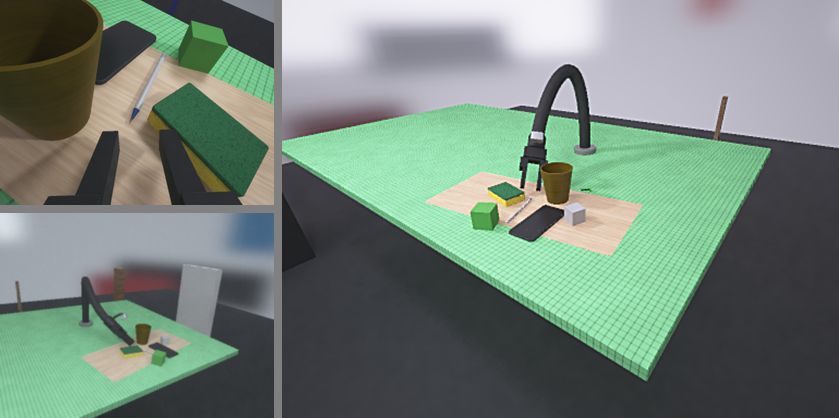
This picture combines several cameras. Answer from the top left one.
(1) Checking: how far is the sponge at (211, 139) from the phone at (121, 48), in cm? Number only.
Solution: 17.3
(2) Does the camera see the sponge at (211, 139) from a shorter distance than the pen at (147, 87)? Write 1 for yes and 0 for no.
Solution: 1
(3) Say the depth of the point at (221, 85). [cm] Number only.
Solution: 23.2
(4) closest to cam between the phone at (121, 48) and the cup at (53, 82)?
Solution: cup
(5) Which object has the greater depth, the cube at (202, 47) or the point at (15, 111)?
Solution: cube at (202, 47)
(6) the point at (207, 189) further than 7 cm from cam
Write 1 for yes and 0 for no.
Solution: 1
